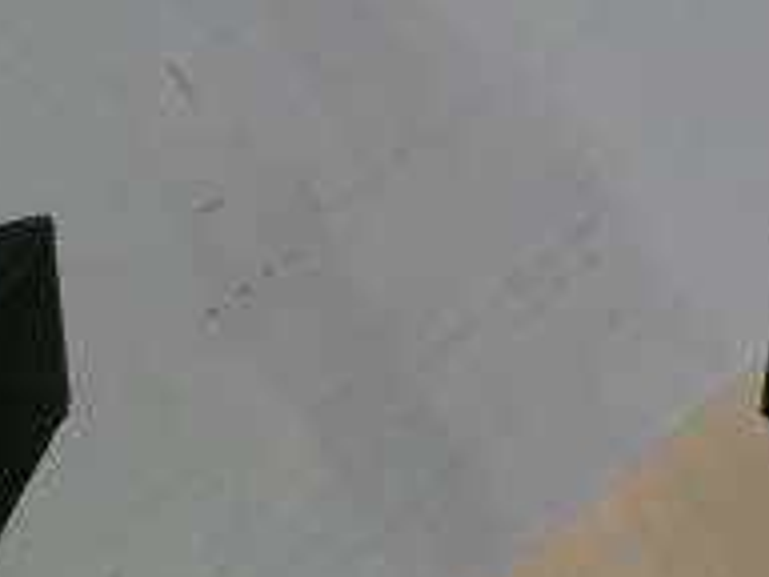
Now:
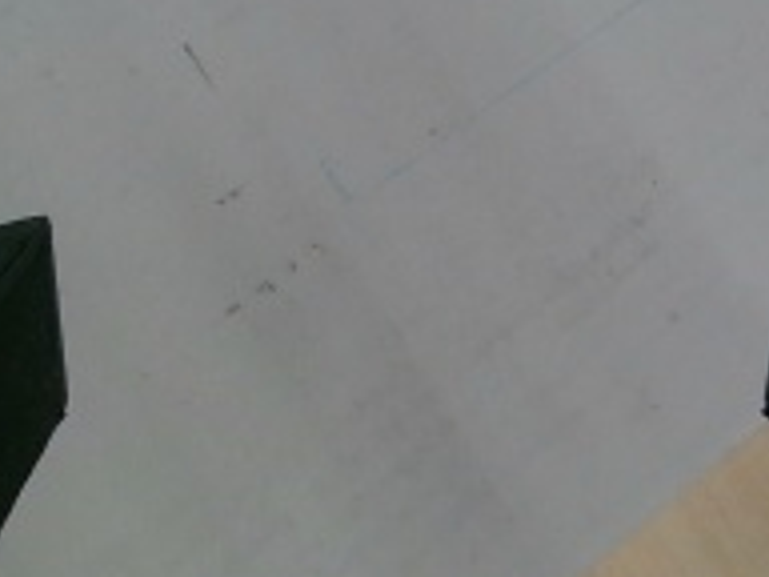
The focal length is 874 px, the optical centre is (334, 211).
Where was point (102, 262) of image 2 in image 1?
[92, 266]
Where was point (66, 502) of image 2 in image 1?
[58, 488]
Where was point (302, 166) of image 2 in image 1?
[278, 179]
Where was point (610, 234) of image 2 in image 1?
[558, 244]
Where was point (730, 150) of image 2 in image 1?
[667, 168]
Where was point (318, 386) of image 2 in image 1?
[291, 381]
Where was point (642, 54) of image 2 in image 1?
[589, 79]
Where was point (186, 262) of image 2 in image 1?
[170, 267]
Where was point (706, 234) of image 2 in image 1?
[644, 244]
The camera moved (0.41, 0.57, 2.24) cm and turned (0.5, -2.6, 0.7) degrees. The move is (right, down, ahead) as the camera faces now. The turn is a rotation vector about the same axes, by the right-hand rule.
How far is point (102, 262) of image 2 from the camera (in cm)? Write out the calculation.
In image 1: (92, 266)
Lens distortion: small
Corrected for the turn = (92, 266) rotated by (-0.5, 2.6, -0.7) degrees = (135, 276)
Disparity in x = 135 - 102 = 33 px
Pixels from centre = 135 - 334 = -199 px
Depth = (focal length × move right - pixels from centre × move ahead) / disparity = (874 × 0.41 - (-199) × 2.24) / 33 = (358.34 - (-445.76)) / 33 = 804.1 / 33 = 24.4 cm
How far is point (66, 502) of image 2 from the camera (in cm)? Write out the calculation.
In image 1: (58, 488)
Lens distortion: small
Corrected for the turn = (58, 488) rotated by (-0.5, 2.6, -0.7) degrees = (104, 496)
Disparity in x = 104 - 66 = 38 px
Pixels from centre = 104 - 334 = -230 px
Depth = (focal length × move right - pixels from centre × move ahead) / disparity = (874 × 0.41 - (-230) × 2.24) / 38 = (358.34 - (-515.2)) / 38 = 873.54 / 38 = 23.0 cm
